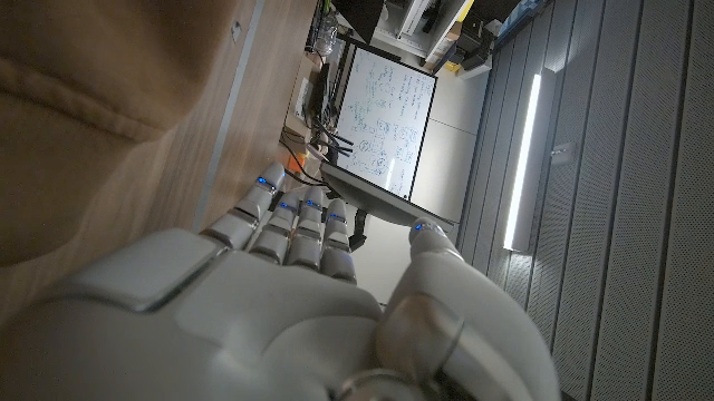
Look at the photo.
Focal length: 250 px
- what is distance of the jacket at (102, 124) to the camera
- 7 centimetres
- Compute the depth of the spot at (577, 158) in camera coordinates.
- 151 centimetres
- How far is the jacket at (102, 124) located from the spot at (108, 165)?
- 2 centimetres
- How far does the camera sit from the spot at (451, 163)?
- 251 centimetres
